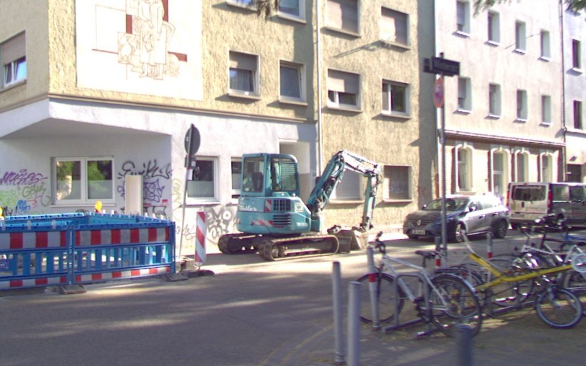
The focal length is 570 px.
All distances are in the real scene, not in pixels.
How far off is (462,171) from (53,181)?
1788cm

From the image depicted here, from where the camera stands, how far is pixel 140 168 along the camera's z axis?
50.3 feet

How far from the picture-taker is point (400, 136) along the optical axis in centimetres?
2271

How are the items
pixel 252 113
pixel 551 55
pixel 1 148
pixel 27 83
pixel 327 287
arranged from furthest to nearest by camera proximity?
pixel 551 55
pixel 252 113
pixel 1 148
pixel 27 83
pixel 327 287

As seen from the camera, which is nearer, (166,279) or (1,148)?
(166,279)

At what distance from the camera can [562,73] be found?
32904 millimetres

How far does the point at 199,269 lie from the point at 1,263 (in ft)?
18.7

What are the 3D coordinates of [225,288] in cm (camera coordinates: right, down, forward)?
(-133, 201, 1096)

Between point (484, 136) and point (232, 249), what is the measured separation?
1649 cm

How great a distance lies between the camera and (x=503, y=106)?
1109 inches

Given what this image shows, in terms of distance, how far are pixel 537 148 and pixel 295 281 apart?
2204 centimetres

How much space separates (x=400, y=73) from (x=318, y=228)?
1038 cm

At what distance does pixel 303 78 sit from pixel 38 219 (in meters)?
9.59

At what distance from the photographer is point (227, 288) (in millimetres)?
10864

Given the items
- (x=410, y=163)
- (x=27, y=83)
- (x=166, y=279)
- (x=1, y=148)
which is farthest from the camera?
(x=410, y=163)

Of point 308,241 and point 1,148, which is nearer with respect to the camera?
point 308,241

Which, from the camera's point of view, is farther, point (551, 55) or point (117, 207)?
point (551, 55)

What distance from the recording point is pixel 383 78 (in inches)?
871

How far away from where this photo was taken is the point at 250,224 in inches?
548

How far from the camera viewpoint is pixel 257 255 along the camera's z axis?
15178mm

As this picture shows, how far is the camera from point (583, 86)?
3496 cm

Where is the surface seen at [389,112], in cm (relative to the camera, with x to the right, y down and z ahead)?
(364, -262, 2250)

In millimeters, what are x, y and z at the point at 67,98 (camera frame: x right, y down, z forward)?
(-5504, -2022, 13338)
